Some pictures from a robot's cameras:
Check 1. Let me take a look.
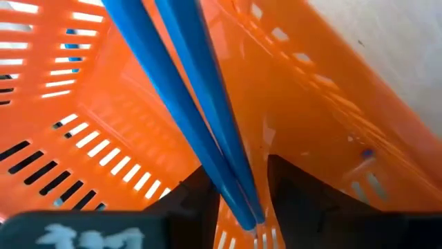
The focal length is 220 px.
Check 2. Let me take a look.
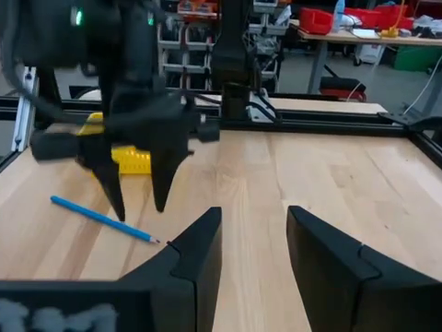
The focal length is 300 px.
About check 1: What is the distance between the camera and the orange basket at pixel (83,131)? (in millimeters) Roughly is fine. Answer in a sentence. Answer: The camera depth at the orange basket at pixel (83,131) is 157 millimeters.
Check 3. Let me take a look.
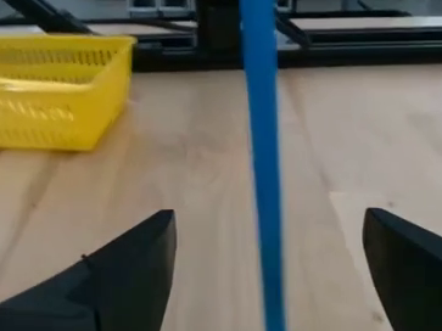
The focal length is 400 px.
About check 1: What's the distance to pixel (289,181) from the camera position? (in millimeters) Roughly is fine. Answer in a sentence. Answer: The camera sees pixel (289,181) at a depth of 77 millimeters.
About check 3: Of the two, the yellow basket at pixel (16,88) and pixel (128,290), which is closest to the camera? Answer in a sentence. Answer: The nearer to the camera, of the yellow basket at pixel (16,88) and pixel (128,290), is pixel (128,290).
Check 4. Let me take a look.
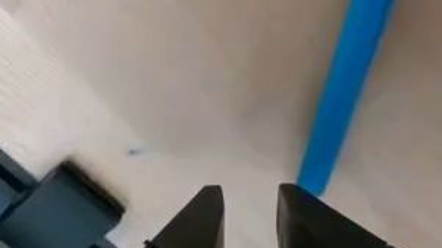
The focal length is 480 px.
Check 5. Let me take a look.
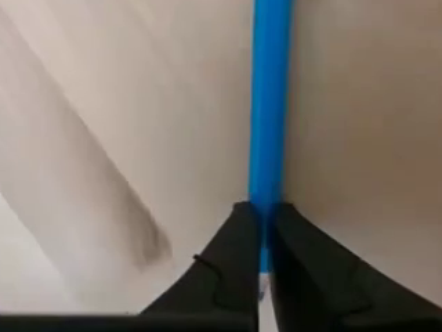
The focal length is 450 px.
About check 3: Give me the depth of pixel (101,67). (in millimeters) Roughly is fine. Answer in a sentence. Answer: Measured from the camera, pixel (101,67) is 357 millimeters away.
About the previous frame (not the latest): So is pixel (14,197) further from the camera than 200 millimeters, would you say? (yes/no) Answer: no
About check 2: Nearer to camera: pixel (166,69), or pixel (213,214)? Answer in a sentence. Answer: Between pixel (166,69) and pixel (213,214), the one more in the foreground is pixel (213,214).
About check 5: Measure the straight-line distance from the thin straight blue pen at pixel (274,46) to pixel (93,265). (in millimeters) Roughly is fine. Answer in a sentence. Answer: Measured in 3D, the distance from the thin straight blue pen at pixel (274,46) to pixel (93,265) is 85 millimeters.
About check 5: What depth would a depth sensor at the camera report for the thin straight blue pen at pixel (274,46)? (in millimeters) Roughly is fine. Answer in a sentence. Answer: The camera depth at the thin straight blue pen at pixel (274,46) is 90 millimeters.
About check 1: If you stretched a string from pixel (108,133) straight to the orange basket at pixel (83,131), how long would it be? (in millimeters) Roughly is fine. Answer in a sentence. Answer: The estimated distance from the orange basket at pixel (83,131) to pixel (108,133) is 16 millimeters.
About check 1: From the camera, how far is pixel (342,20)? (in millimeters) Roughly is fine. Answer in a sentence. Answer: Measured from the camera, pixel (342,20) is 81 millimeters away.
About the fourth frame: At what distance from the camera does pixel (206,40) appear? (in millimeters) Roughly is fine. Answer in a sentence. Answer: Pixel (206,40) is at a depth of 106 millimeters.
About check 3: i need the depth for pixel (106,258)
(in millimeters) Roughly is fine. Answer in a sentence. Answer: Measured from the camera, pixel (106,258) is 75 millimeters away.
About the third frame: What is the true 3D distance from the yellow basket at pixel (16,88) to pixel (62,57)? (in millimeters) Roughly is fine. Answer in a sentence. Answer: The segment joining the yellow basket at pixel (16,88) and pixel (62,57) has a length of 101 millimeters.
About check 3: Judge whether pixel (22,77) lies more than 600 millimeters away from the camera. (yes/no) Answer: no
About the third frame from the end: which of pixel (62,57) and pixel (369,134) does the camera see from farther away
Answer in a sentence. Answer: Comparing how far pixel (62,57) and pixel (369,134) are from the camera, the farther is pixel (62,57).
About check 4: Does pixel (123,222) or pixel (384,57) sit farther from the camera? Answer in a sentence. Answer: Between pixel (123,222) and pixel (384,57), the object deeper in the scene is pixel (123,222).
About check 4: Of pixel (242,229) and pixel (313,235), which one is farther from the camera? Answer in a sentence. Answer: When pixel (313,235) and pixel (242,229) are compared by camera distance, the farther is pixel (242,229).
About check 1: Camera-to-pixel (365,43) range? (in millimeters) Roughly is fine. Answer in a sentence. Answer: Pixel (365,43) is at a depth of 80 millimeters.
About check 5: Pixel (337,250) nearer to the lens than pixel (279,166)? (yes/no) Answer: yes
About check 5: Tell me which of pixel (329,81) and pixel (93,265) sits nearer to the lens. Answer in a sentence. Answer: Comparing how far pixel (329,81) and pixel (93,265) are from the camera, the nearer is pixel (329,81).
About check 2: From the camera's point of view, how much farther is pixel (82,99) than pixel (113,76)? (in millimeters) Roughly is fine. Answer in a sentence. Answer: Measured from the camera, pixel (82,99) sits behind pixel (113,76) by 406 millimeters.
